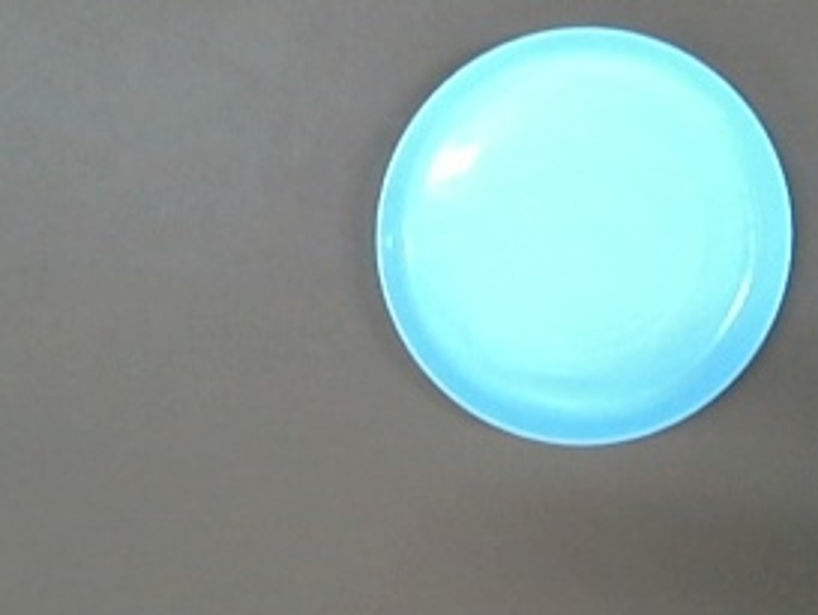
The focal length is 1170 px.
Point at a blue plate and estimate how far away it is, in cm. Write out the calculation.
Position in the image: (585, 235)
Opposite edges: (584, 28), (584, 445)
Apparent span = 445 - 28 = 417 px
Actual span ≈ 18.6 cm
Distance from the camera = focal length * actual span / apparent span = 1170 * 18.6 / 417 = 52.2 cm
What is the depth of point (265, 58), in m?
0.533
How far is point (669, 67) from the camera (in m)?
0.513
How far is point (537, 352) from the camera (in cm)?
53.9
